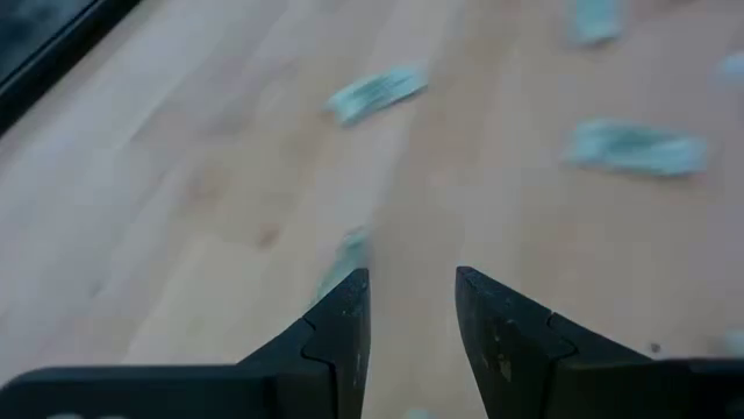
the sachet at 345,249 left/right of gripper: left
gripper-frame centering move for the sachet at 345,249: 0.026 m left, 0.030 m down
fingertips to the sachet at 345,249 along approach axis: 0.084 m
